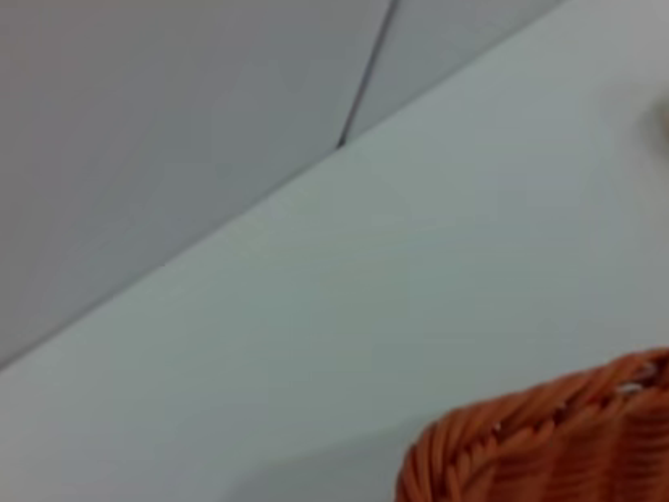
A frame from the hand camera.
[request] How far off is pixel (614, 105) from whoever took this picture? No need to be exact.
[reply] Roughly 49 centimeters.
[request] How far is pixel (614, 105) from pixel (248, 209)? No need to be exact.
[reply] Best guess: 20 centimeters.
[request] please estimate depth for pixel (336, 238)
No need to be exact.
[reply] It's about 39 centimeters away.
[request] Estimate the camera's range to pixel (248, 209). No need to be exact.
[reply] Approximately 38 centimeters.
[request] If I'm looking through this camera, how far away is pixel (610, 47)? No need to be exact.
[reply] Around 52 centimeters.
